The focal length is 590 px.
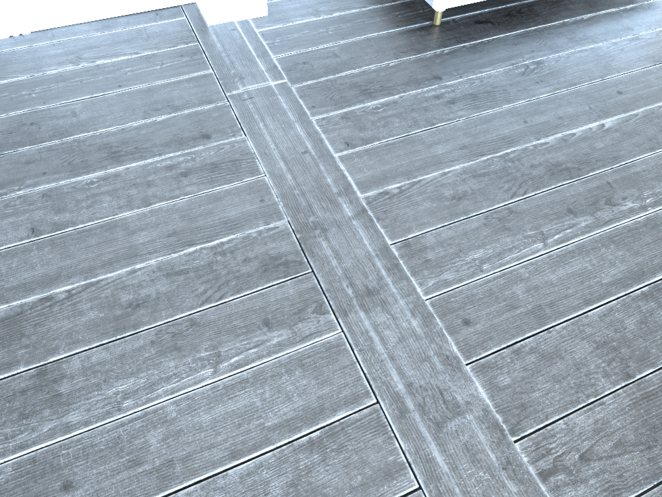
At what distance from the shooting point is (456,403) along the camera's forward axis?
125 centimetres

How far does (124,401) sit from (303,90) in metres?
1.06

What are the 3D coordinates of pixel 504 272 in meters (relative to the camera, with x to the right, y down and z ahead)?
(0.42, 0.06, 1.46)

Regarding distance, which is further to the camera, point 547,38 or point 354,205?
point 547,38

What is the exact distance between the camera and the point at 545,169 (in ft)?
5.50

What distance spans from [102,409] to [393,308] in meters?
0.64

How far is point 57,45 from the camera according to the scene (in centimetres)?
196

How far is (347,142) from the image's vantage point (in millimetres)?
1718

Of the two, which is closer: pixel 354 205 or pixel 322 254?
pixel 322 254

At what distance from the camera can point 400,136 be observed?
174 centimetres

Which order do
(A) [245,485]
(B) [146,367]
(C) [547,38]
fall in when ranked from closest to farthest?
(A) [245,485]
(B) [146,367]
(C) [547,38]

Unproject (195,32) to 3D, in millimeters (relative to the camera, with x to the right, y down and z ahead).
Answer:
(-482, -763, 2034)

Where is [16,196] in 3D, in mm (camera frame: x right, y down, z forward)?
(-819, -137, 1551)

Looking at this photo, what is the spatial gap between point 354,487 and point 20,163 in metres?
1.21

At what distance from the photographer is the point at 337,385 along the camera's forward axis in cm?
127

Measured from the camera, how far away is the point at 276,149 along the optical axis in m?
1.68

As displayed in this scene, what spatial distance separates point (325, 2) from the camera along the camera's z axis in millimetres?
2191

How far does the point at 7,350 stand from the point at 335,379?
0.69m

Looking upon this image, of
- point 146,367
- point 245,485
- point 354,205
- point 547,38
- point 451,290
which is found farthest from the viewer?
point 547,38

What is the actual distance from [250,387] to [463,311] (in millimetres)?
505

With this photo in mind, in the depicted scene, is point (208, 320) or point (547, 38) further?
point (547, 38)

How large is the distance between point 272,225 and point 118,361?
478 mm

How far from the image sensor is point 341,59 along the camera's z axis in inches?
77.5
